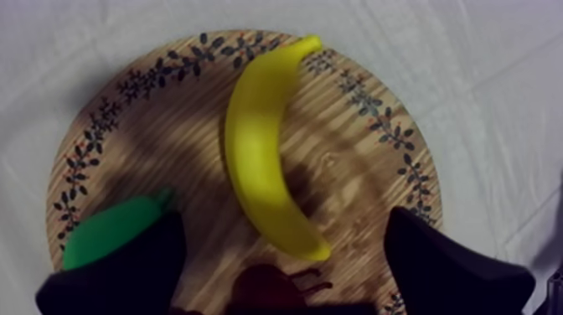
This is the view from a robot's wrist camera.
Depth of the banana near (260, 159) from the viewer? 7.8 inches
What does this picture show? A yellow banana lies on a round wooden board with a leafy border, with a green object and a dark red object nearby and two black gripper fingers at the bottom edge.
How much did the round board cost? The photo doesn't show what the board cost, so I can't tell.
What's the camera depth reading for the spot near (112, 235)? 7.0 inches
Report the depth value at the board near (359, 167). 9.6 inches
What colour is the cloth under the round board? White or light grey
